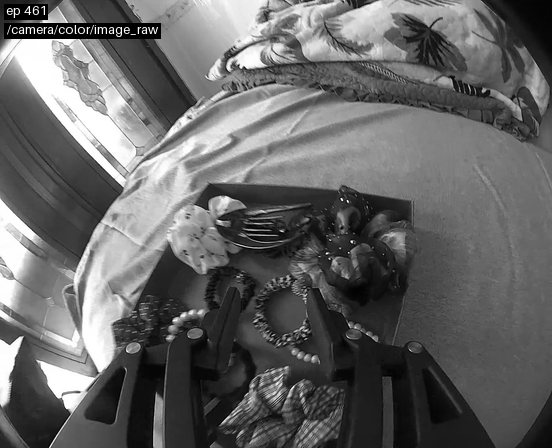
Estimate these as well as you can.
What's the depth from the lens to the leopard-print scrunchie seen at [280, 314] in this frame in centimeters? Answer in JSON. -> {"estimate_cm": 17.0}
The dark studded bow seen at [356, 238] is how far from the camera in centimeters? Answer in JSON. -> {"estimate_cm": 13.3}
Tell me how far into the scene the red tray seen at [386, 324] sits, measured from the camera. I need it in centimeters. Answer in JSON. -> {"estimate_cm": 13.2}
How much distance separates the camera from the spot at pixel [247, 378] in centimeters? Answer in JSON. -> {"estimate_cm": 13.4}
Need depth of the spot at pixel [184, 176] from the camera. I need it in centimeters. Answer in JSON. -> {"estimate_cm": 33.5}
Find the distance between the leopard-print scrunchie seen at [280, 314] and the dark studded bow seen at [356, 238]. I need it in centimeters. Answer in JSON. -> {"estimate_cm": 8.9}
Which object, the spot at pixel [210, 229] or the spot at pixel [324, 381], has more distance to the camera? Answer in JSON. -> {"estimate": "spot at pixel [210, 229]"}
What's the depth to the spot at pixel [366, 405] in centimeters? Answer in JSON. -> {"estimate_cm": 4.1}
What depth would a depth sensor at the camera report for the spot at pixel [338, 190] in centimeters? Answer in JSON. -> {"estimate_cm": 17.8}
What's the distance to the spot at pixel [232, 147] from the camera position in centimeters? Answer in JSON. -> {"estimate_cm": 36.3}
